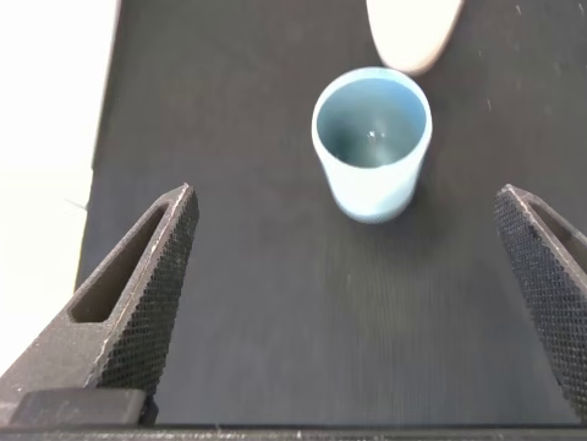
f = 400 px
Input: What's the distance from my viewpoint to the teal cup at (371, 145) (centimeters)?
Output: 31.5 centimeters
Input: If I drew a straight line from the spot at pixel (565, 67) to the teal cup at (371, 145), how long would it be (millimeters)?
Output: 182 millimeters
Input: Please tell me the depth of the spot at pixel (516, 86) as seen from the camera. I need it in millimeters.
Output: 327 millimeters
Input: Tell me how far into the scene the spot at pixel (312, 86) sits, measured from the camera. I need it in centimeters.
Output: 37.3 centimeters
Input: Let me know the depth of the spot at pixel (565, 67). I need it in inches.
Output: 12.7 inches
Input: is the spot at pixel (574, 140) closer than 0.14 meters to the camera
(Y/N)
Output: N
